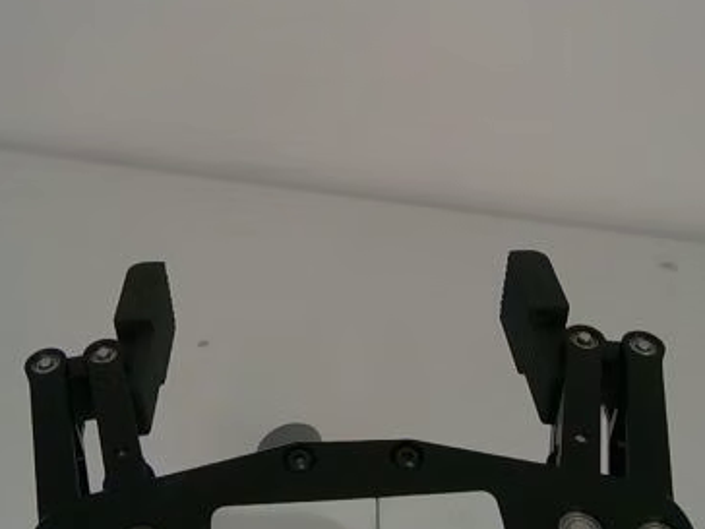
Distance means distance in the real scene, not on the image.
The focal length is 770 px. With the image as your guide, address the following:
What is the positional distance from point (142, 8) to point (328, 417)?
0.936 feet

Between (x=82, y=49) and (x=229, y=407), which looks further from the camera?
(x=82, y=49)

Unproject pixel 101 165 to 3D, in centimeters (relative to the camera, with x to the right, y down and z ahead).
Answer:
(-15.9, -6.3, 47.1)

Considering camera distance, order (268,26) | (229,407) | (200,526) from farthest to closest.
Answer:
(268,26) > (229,407) > (200,526)

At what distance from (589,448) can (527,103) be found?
36.5cm

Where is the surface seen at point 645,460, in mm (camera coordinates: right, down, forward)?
(51, 34, 140)

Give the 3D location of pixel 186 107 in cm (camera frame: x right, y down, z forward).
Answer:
(-11.1, -10.6, 50.0)

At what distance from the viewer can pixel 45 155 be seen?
48.7 cm

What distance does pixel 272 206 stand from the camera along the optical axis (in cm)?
44.7

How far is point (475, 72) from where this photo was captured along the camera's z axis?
46.4 cm

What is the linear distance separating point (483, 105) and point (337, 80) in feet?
0.303

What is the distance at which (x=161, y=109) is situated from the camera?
0.502 meters

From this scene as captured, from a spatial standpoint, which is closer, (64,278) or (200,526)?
(200,526)

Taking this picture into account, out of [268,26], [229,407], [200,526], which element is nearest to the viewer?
[200,526]

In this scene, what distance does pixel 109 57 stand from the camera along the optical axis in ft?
1.587

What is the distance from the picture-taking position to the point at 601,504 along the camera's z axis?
119 mm

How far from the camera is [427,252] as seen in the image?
1.392ft

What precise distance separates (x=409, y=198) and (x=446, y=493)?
409 millimetres

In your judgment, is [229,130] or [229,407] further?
[229,130]

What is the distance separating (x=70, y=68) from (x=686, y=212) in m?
0.416

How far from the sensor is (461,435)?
1.118 feet

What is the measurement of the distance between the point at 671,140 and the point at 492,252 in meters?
0.145

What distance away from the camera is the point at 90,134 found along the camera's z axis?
1.687 ft
